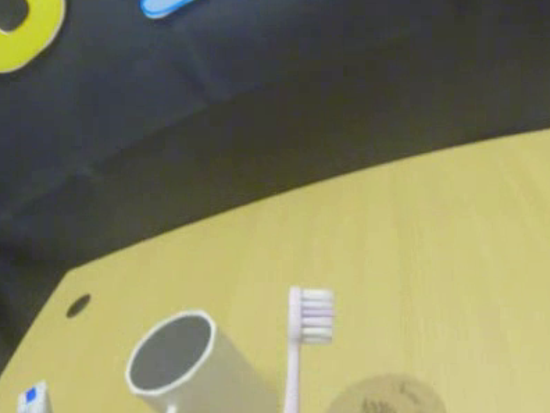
Prompt: The spot at 35,349 — depth?
Response: 61.4 cm.

Prompt: how far between the spot at 85,337 and the spot at 206,301
Response: 21.3 cm.

Prompt: What's the z-distance of the spot at 396,50 from the camera?
Response: 52.6 cm.

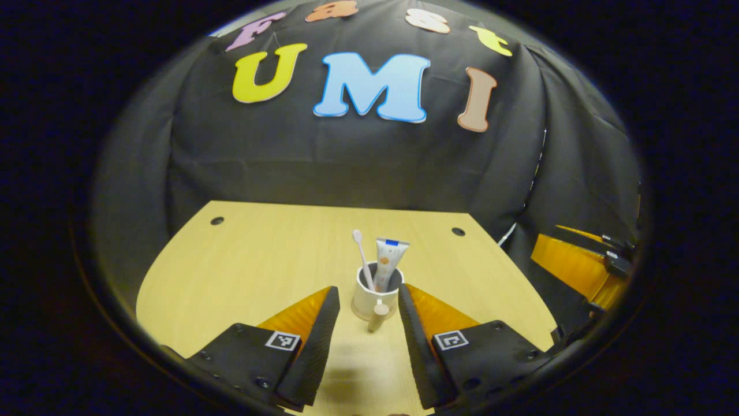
Prompt: The spot at 339,200 — depth?
Response: 72.8 cm.

Prompt: how far between the spot at 280,136 and the spot at 339,200
Response: 36.7 cm.

Prompt: What's the z-distance of the spot at 312,263 from the camera?
Response: 45.8 cm.

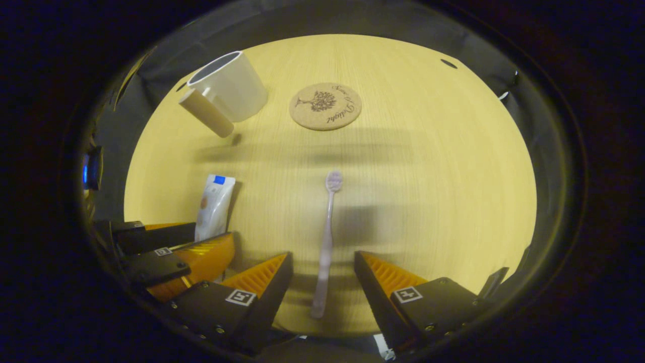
Prompt: The spot at 235,269 — depth?
Response: 14.2 cm.

Prompt: how far between the spot at 375,188 and the spot at 235,269
Response: 18.4 cm.

Prompt: What's the z-distance of the spot at 375,188 from the camera?
Response: 14.8 cm.

